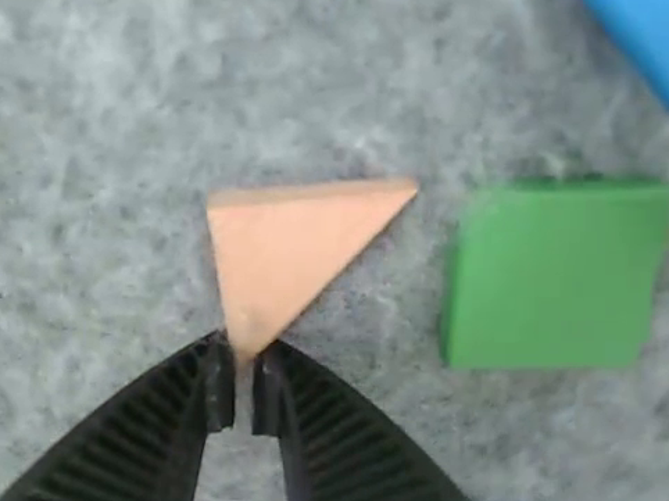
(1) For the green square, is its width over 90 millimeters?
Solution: No.
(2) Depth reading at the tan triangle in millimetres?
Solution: 106 millimeters.
